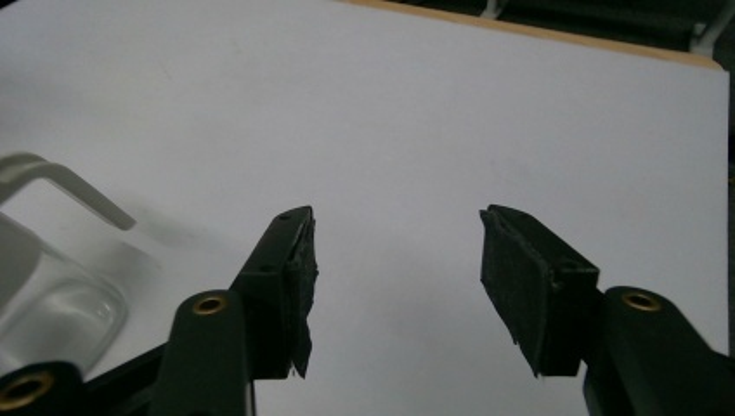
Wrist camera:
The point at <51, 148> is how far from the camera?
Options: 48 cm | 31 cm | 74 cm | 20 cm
31 cm
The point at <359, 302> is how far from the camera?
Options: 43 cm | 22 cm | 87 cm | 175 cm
22 cm
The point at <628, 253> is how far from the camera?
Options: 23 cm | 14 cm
23 cm
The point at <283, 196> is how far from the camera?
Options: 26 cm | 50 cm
26 cm
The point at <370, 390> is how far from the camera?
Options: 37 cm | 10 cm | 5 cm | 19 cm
19 cm
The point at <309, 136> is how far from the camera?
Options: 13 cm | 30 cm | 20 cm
30 cm
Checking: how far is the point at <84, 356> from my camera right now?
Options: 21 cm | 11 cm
21 cm
